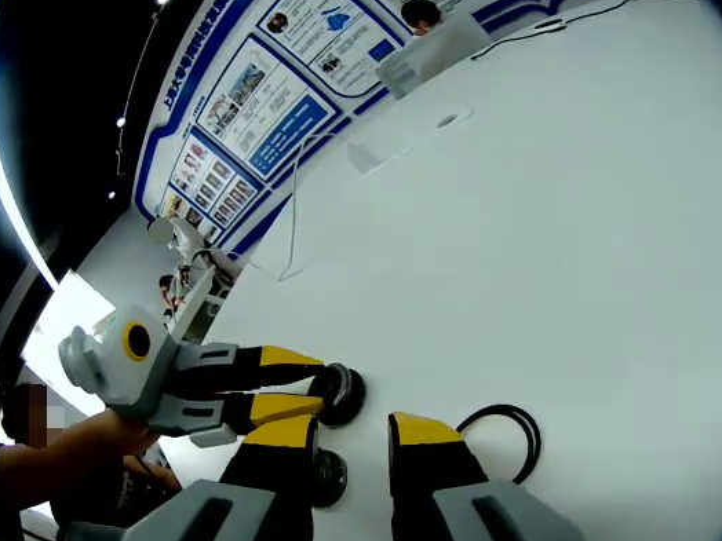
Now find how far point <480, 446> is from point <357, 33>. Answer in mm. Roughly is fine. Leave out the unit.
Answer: 2245
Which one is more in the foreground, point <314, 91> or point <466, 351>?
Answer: point <466, 351>
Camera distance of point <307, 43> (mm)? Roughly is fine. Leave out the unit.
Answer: 1633
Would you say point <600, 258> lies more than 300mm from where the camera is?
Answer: nope
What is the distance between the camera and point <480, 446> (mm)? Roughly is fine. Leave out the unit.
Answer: 109
